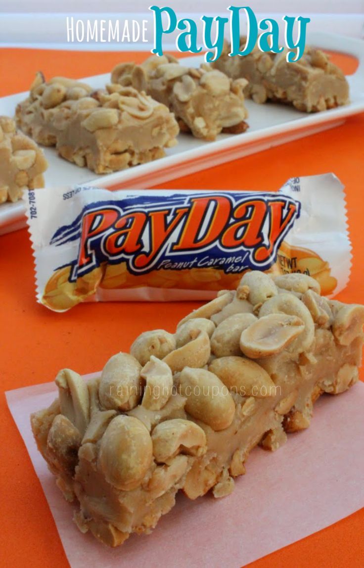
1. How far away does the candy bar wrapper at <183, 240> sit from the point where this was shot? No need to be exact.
roughly 0.32 meters
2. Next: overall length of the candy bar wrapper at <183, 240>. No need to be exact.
roughly 0.09 meters
